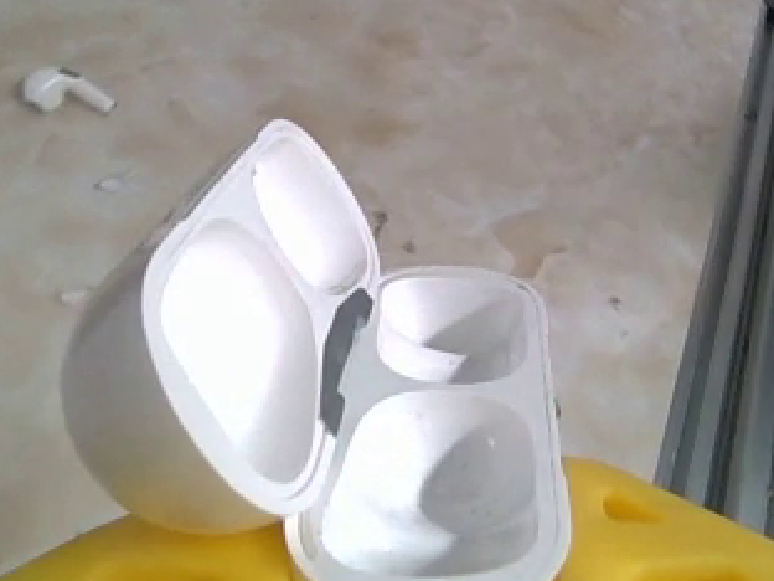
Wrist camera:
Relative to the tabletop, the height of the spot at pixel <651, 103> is 0.000 metres.
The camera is 0.259 metres above the tabletop.
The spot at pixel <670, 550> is 0.201 metres above the tabletop.
